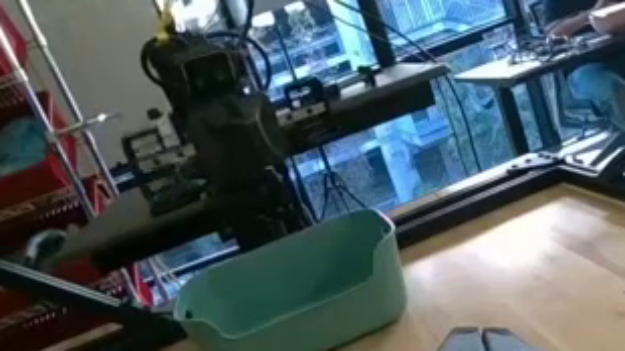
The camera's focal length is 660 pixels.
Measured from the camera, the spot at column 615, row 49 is 7.9 ft away.
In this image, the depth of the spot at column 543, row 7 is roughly 9.2 ft.
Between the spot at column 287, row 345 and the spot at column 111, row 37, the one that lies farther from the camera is the spot at column 111, row 37.
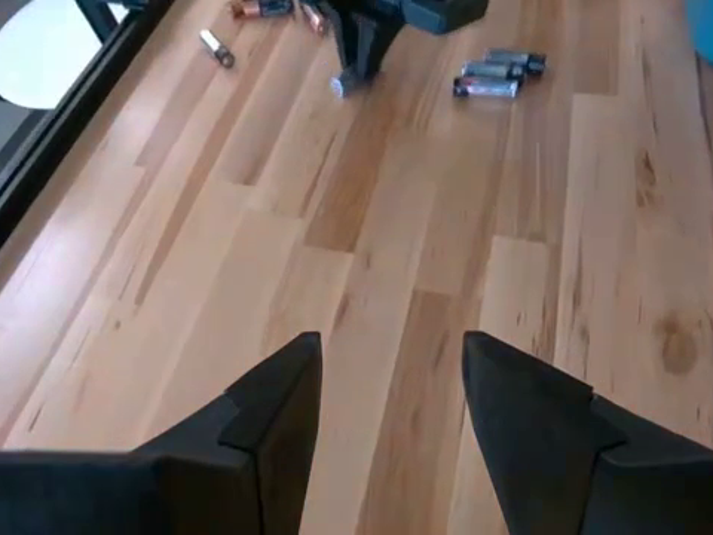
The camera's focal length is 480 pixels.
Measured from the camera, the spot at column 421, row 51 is 1.4 ft away.
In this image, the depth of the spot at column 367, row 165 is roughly 1.2 ft.
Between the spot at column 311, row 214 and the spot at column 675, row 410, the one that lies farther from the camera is the spot at column 311, row 214.
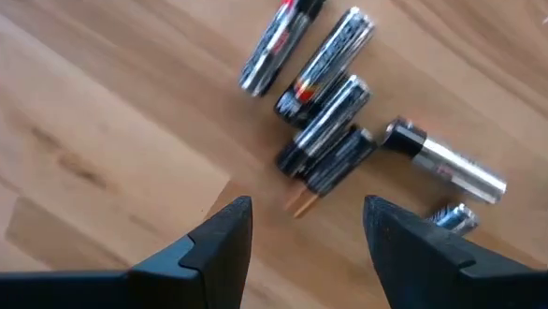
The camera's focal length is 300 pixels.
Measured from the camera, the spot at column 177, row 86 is 0.5 ft away.
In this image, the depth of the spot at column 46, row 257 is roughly 0.7 ft.
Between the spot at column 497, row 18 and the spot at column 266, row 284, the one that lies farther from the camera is the spot at column 266, row 284.
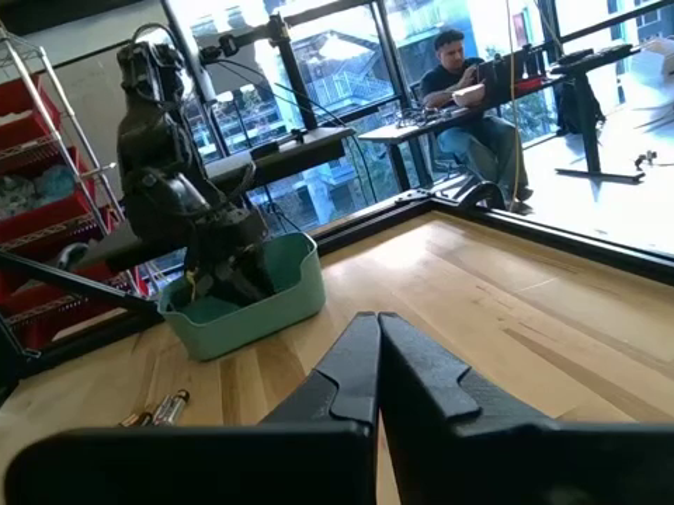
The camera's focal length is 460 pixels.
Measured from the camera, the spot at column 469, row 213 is 2.3 ft away.
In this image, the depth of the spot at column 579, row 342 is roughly 1.2 ft.
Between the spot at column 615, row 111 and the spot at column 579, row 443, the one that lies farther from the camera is the spot at column 615, row 111.
